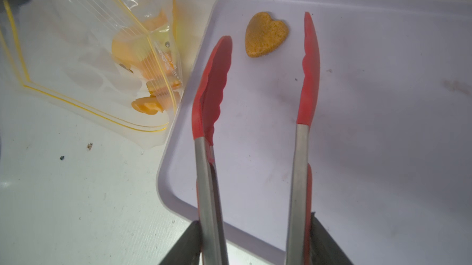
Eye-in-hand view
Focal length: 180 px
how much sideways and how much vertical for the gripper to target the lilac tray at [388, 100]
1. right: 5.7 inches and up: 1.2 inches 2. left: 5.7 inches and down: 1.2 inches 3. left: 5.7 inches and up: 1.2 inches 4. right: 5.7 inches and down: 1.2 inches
1

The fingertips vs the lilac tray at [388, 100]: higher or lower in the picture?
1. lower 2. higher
1

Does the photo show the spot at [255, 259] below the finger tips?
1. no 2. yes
2

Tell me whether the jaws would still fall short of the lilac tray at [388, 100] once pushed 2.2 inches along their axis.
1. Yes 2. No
1

